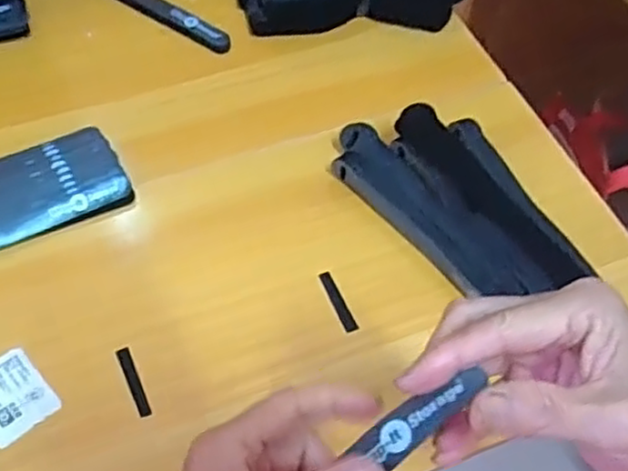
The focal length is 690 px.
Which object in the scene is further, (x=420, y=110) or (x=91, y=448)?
(x=420, y=110)

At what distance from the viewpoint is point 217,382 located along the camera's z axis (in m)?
0.48

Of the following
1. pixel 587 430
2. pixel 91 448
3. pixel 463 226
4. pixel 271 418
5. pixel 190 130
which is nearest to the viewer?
pixel 587 430

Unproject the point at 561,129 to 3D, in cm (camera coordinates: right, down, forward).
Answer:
(33.1, -13.9, 98.1)

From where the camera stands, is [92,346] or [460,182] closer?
[92,346]

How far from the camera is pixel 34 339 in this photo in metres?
0.48

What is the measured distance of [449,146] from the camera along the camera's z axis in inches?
22.44

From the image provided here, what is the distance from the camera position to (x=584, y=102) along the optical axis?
96.7 cm

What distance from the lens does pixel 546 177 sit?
0.63 m

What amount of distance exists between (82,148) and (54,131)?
0.08 m

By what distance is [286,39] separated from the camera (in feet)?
2.28

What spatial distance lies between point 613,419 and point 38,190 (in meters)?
0.45

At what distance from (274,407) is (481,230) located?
1.010 feet

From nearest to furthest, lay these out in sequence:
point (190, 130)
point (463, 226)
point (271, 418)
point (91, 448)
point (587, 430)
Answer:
point (587, 430), point (271, 418), point (91, 448), point (463, 226), point (190, 130)

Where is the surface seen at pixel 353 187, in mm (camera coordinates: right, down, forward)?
(31, -38, 577)

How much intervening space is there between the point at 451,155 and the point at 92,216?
29.2 cm

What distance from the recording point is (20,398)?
0.45 meters

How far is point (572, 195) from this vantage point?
2.030 ft

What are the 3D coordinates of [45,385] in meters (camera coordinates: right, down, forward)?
(-0.186, 0.104, 0.461)

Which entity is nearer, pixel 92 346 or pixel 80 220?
pixel 92 346

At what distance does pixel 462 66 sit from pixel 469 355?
1.594 ft

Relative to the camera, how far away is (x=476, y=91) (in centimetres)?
68.7

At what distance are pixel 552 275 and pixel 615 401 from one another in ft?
0.93
